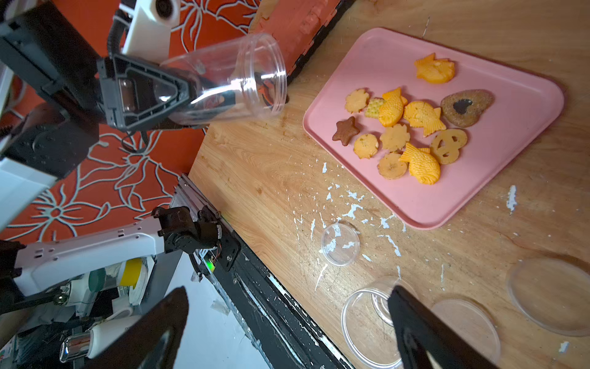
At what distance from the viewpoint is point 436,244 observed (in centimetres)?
27.8

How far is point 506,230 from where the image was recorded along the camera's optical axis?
0.793 feet

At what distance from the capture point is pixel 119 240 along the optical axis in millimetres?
392

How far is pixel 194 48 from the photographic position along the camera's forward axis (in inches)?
25.24

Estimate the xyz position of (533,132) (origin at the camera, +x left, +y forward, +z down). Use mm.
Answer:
(-290, 243, -52)

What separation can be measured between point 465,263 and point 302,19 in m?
0.503

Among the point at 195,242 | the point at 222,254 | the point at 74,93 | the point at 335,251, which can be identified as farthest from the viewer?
the point at 222,254

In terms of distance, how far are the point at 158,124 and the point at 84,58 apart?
0.375ft

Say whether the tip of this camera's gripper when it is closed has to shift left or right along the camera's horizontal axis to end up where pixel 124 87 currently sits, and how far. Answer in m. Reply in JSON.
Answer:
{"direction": "left", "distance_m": 0.162}

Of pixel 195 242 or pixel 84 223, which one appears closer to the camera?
pixel 195 242

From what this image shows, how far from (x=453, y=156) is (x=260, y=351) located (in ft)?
1.514

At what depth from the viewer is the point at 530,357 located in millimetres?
214

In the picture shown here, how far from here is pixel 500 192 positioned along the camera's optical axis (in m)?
0.251

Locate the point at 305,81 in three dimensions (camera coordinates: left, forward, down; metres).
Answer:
(-0.039, 0.483, -0.213)

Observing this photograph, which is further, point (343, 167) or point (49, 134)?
point (343, 167)

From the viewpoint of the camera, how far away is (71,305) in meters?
1.031

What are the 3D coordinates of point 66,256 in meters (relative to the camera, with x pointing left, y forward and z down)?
(0.372, 0.345, 0.119)

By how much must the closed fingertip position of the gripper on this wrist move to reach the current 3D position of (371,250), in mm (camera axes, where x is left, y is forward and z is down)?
(-130, 229, 53)

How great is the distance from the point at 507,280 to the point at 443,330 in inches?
10.31

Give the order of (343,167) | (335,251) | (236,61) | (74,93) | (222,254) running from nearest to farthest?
(236,61) → (74,93) → (335,251) → (343,167) → (222,254)

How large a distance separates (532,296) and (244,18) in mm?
899

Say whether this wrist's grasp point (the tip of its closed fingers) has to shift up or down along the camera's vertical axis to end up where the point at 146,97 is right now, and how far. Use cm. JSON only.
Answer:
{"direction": "up", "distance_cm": 12.9}

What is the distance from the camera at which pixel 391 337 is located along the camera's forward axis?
28.6cm

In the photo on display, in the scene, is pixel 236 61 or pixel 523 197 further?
pixel 523 197

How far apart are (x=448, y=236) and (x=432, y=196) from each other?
51mm

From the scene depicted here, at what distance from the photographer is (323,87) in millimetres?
434

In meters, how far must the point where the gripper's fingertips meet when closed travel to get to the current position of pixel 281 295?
0.352
